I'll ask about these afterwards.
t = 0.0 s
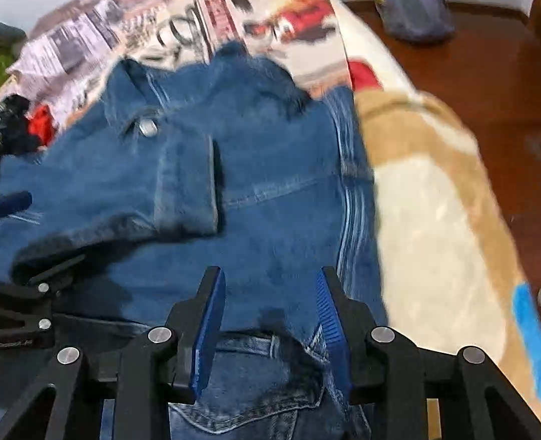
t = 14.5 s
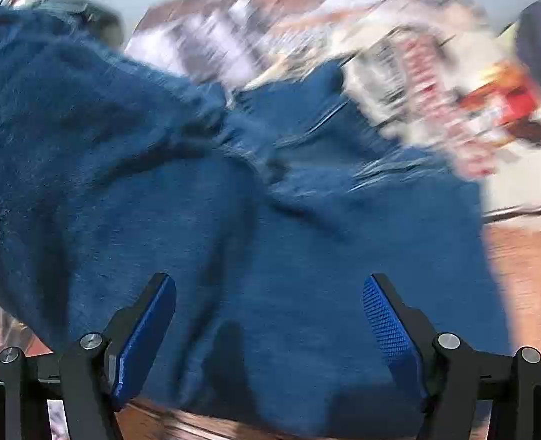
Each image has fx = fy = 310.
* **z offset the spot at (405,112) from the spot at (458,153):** 4.8 centimetres
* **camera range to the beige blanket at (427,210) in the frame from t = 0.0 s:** 22.1 centimetres
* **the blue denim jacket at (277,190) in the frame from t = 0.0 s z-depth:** 23.9 centimetres
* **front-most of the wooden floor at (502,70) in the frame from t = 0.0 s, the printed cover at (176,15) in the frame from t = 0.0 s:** the printed cover
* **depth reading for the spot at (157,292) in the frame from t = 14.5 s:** 10.1 centimetres
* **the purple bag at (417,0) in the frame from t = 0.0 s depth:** 96.1 centimetres
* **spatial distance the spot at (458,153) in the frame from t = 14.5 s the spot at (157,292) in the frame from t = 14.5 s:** 31.1 centimetres
